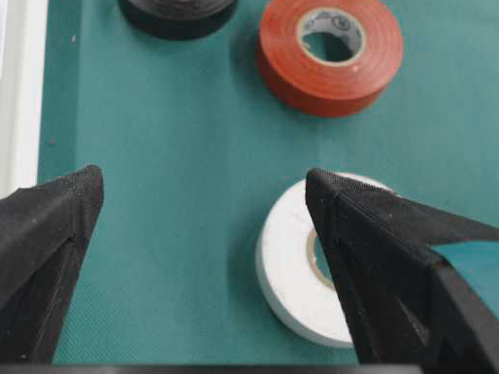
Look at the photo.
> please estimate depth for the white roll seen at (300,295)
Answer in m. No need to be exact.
0.26 m from the camera.
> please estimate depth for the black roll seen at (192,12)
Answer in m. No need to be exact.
0.32 m from the camera.
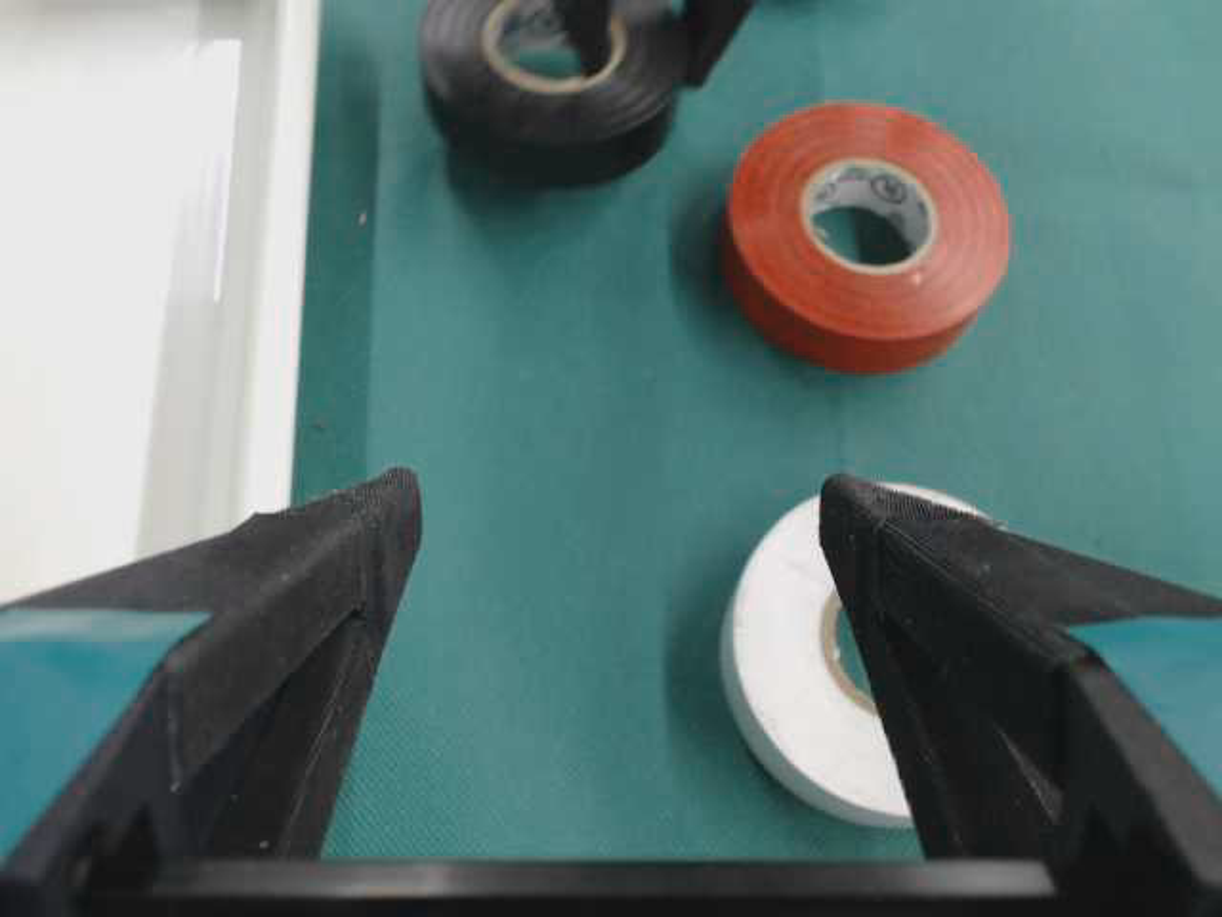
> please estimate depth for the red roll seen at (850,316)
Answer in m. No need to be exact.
0.30 m from the camera.
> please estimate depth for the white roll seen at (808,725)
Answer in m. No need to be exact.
0.26 m from the camera.
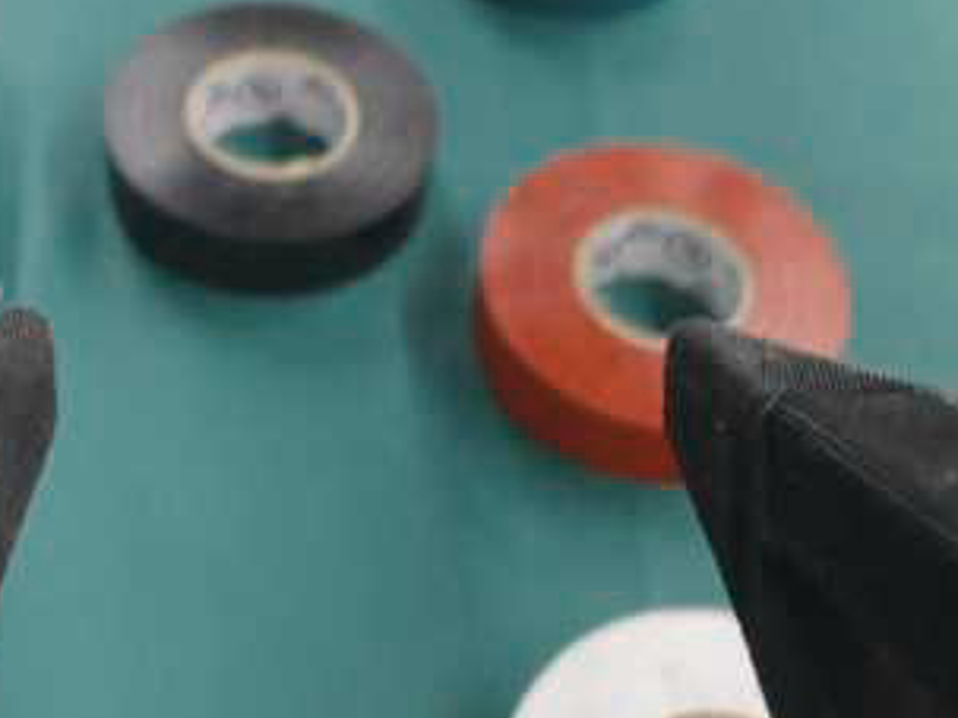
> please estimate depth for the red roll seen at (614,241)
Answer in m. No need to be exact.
0.41 m from the camera.
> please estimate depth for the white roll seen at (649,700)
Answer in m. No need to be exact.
0.34 m from the camera.
